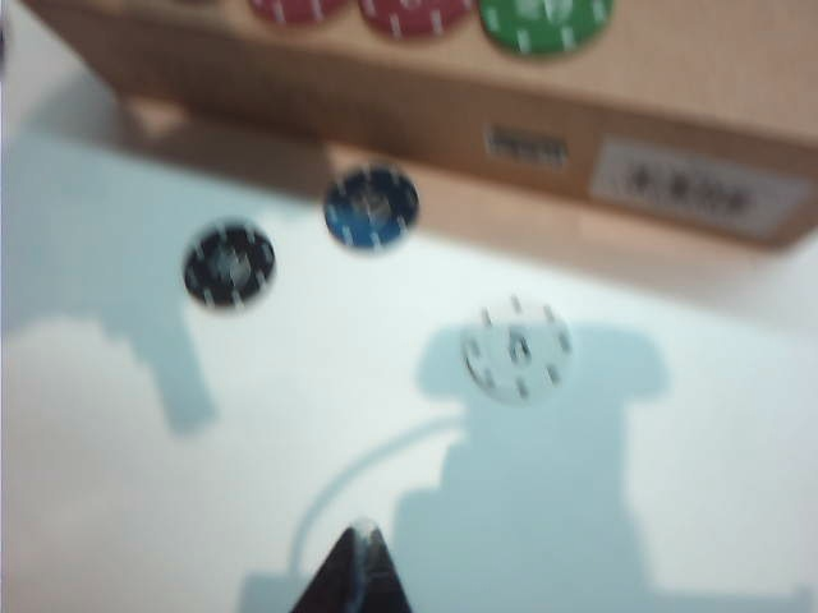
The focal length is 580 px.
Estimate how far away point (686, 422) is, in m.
0.200
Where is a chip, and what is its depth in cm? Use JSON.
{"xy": [529, 26], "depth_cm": 16.8}
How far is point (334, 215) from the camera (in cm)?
23.9
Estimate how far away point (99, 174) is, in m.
0.264
